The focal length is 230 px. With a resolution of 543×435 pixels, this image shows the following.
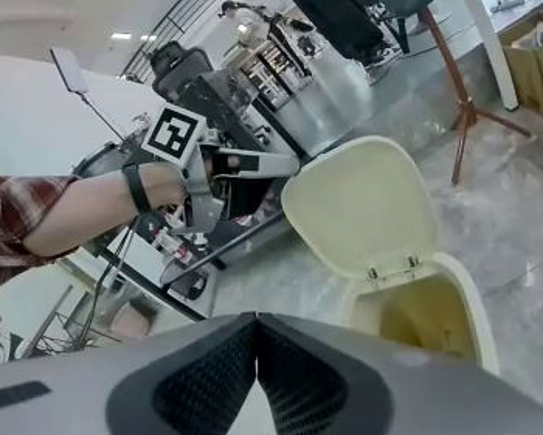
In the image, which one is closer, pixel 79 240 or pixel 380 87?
pixel 79 240

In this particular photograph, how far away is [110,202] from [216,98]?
0.40m

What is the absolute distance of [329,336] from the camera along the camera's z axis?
0.09m

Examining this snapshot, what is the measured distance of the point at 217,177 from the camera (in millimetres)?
284

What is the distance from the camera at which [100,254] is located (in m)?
0.97

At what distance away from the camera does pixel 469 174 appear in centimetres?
80.6

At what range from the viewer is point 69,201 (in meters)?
0.26

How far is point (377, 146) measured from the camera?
0.25 m

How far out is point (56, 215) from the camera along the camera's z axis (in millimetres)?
250

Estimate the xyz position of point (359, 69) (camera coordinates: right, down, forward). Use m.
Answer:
(0.774, -1.257, 1.738)

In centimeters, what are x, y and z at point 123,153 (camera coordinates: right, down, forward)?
(-147.6, -62.9, 202.0)

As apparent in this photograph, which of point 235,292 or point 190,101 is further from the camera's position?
point 235,292

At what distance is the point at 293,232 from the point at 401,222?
1108 millimetres

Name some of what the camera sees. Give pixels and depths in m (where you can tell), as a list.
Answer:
- raised lid [362, 204]: 0.310 m
- bin [438, 314]

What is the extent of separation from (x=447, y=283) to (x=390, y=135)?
0.92 m

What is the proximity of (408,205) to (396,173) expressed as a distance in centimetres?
5.6

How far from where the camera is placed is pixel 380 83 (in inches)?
47.79

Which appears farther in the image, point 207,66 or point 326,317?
point 207,66
